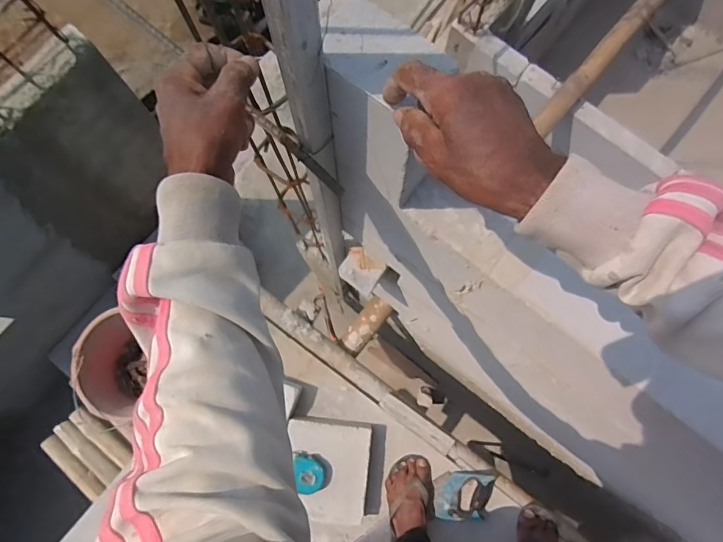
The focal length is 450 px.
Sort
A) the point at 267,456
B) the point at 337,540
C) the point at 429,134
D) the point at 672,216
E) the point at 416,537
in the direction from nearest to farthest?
the point at 672,216
the point at 267,456
the point at 429,134
the point at 416,537
the point at 337,540

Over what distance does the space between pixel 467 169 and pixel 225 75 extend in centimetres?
20.8

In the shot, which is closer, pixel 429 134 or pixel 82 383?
pixel 429 134

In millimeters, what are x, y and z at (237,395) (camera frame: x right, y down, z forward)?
(-79, 79, 287)

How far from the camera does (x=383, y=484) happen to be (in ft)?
3.740

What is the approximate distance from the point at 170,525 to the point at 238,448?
2.09 inches

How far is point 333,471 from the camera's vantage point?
3.510 ft

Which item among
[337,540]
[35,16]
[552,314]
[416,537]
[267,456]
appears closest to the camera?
[267,456]

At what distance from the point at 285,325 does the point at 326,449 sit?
0.338m

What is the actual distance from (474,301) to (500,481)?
2.340 ft

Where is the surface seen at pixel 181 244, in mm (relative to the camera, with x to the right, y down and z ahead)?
(-119, -18, 300)

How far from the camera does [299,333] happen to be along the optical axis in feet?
4.001

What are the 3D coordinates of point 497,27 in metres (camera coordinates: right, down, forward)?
(0.487, -0.868, 1.610)

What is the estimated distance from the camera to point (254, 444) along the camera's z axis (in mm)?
278

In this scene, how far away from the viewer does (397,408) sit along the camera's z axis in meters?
1.187

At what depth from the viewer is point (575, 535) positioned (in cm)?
116.1

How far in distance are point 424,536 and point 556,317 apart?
73.1cm

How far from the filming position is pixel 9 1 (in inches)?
52.98

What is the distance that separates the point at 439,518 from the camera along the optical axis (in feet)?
3.656

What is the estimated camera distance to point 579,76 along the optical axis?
1.459 metres

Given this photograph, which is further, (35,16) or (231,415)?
(35,16)

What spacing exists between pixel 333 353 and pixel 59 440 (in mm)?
1058

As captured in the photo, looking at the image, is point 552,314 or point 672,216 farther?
point 552,314
